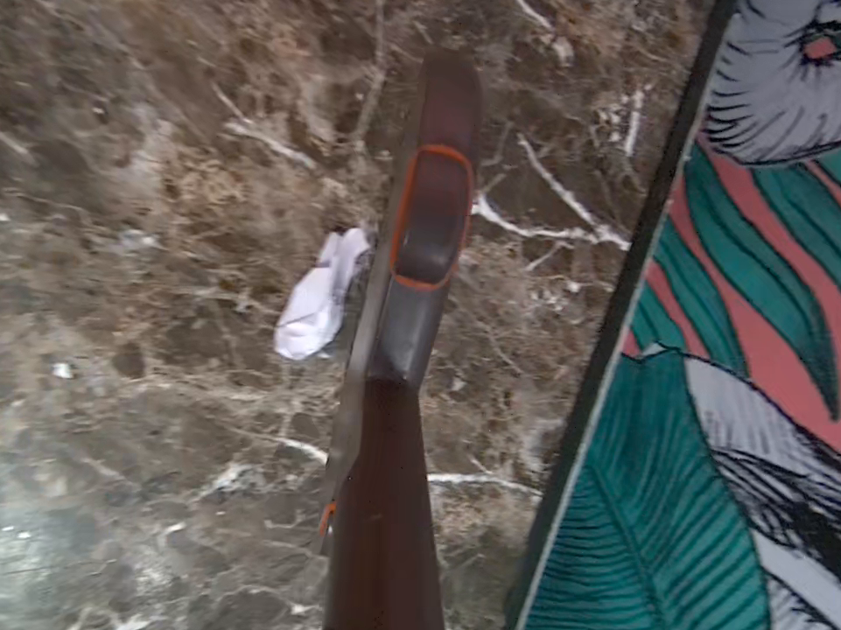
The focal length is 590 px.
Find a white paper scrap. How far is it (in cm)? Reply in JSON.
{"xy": [310, 319], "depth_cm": 32.8}
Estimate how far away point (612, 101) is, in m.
0.38
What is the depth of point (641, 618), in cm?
41.7
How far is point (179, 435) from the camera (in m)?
0.31
